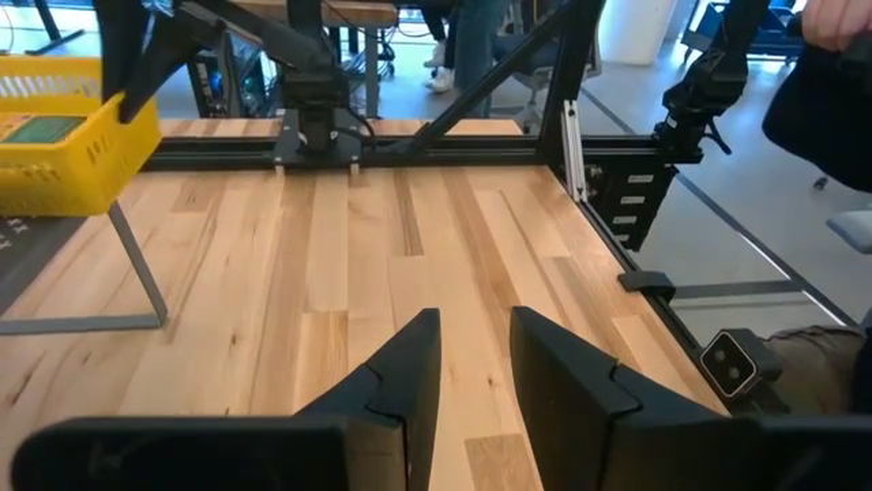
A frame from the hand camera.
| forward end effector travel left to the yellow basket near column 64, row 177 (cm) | 14 |
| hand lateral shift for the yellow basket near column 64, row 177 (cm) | left by 22 |
